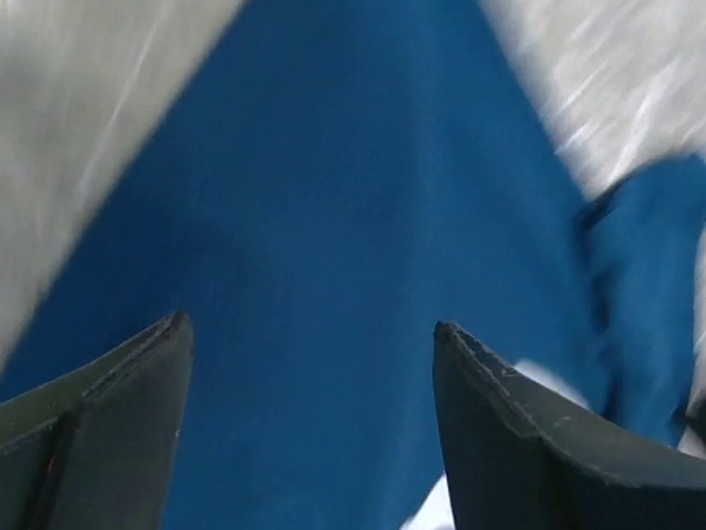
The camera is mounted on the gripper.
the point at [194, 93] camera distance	216 millimeters
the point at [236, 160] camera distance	232 millimeters
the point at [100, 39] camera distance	192 millimeters
